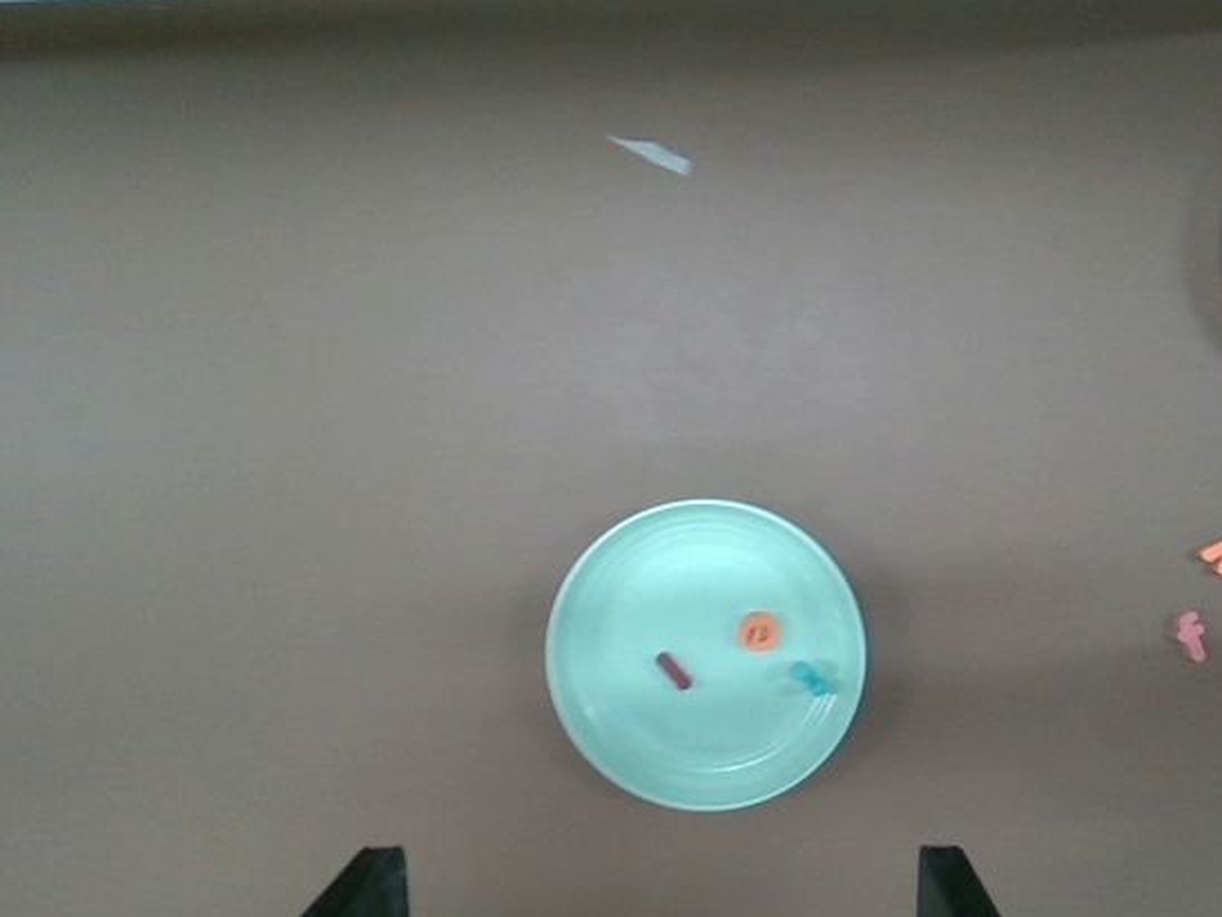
Query: How wide does the green plate at 665,585 measure?
Result: 196 millimeters
Query: In this picture, how far from the camera is the green plate at 665,585?
Result: 551 millimeters
